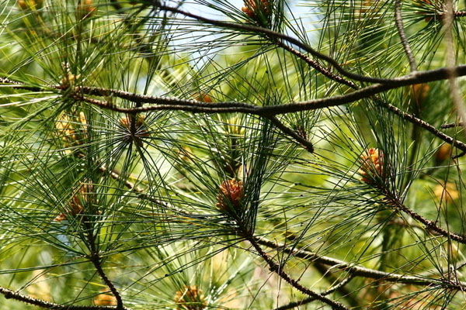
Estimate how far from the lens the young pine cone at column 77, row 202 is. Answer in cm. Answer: 109.8 centimeters
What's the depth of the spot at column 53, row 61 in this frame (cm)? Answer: 93.4 centimeters
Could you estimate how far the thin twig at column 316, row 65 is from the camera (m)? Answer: 1.085 meters
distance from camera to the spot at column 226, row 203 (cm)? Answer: 103.4 centimeters
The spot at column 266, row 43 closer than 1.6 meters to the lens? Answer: yes
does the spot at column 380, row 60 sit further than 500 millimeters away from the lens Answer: yes
